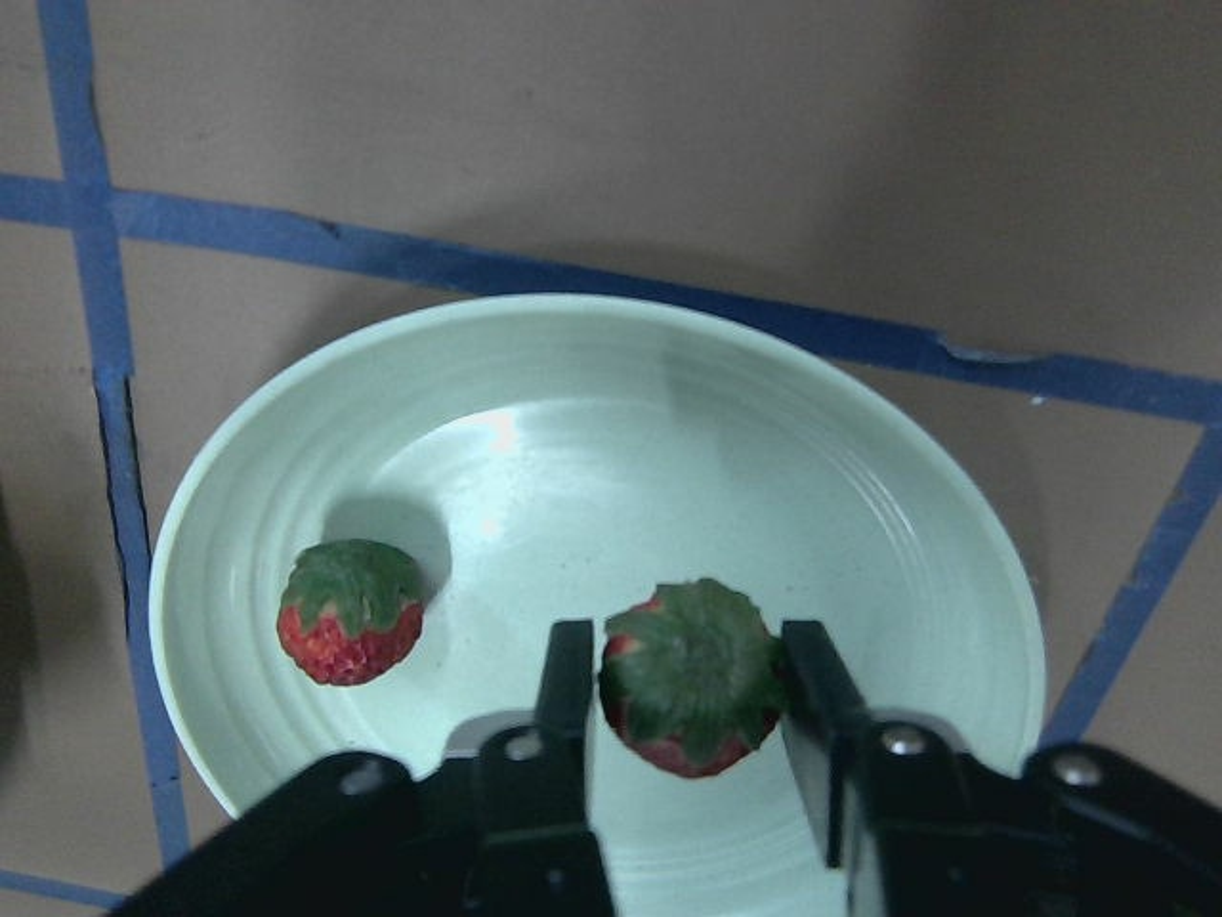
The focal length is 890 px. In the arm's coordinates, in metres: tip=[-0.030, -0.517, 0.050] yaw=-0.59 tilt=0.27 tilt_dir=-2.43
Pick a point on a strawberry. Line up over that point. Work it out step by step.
Strawberry: pixel (350, 619)
Where the gripper would land: (690, 672)
Error right in the picture ≈ -0.071 m
Error up in the picture ≈ -0.007 m, ignoring height (the point only appears above the landing spot because of the viewpoint)
Picture right, in the arm's axes = (cos(yaw), sin(yaw)) = (cos(-0.59), sin(-0.59)) = (0.831, -0.556)
Picture up, in the arm's axes = (-sin(yaw), cos(yaw)) = (0.556, 0.831)
Move = error right * picture right + error up * picture up = -0.071 * (0.831, -0.556) + (-0.007) * (0.556, 0.831) = (-0.063, 0.034) m
Goal = tip + move = (-0.030, -0.517) + (-0.063, 0.034) = (-0.093, -0.483) m
Distance to move = sqrt((-0.063)^2 + 0.034^2) = 0.072 m
Lined up already (within 0.02 m)? 0.072 >= 0.02, so no
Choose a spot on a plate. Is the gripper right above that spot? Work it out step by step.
Plate: pixel (569, 453)
Where the gripper would land: (690, 672)
Error right in the picture ≈ -0.028 m
Error up in the picture ≈ 0.021 m
Picture right, in the arm's axes = (cos(yaw), sin(yaw)) = (cos(-0.59), sin(-0.59)) = (0.831, -0.556)
Picture up, in the arm's axes = (-sin(yaw), cos(yaw)) = (0.556, 0.831)
Move = error right * picture right + error up * picture up = -0.028 * (0.831, -0.556) + 0.021 * (0.556, 0.831) = (-0.012, 0.033) m
Goal = tip + move = (-0.030, -0.517) + (-0.012, 0.033) = (-0.042, -0.484) m
Distance to move = sqrt((-0.012)^2 + 0.033^2) = 0.035 m
Lined up (within 0.02 m)? 0.035 >= 0.02, so no
